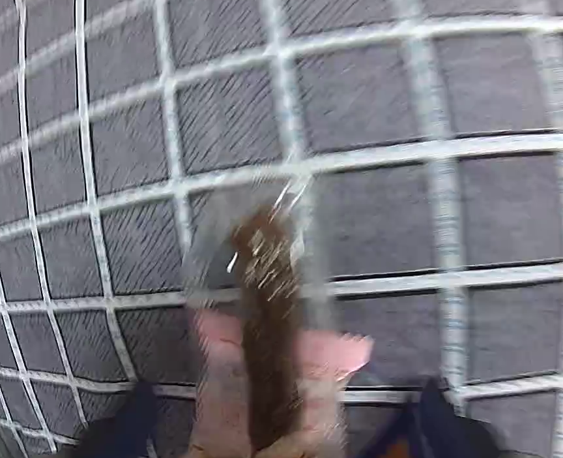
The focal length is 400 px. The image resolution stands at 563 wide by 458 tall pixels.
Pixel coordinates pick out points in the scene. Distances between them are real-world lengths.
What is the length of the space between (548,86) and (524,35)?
0.02 meters

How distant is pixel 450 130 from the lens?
11.0cm

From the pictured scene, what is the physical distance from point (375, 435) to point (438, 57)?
12.7cm

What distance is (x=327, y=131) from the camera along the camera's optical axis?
0.398ft

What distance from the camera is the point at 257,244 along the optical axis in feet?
0.42

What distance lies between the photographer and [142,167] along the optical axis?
0.466 ft

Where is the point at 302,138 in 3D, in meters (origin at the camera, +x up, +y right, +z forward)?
(0.028, 0.006, 0.124)

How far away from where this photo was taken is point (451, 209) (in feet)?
0.37

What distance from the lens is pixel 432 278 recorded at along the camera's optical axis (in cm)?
11.6

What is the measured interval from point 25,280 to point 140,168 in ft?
0.30

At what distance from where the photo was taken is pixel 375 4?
0.368ft

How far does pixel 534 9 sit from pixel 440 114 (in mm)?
52

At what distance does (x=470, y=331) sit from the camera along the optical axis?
114 millimetres

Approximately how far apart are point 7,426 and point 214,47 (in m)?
0.26

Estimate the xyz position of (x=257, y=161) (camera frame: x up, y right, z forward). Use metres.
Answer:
(0.022, -0.008, 0.129)

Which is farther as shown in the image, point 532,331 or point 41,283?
point 41,283

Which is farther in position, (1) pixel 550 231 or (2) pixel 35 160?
(2) pixel 35 160

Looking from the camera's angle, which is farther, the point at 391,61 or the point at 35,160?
the point at 35,160

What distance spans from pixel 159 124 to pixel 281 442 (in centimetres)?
11.9

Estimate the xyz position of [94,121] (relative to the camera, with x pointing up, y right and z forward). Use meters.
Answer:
(0.045, -0.075, 0.147)

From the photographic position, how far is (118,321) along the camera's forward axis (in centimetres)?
15.3
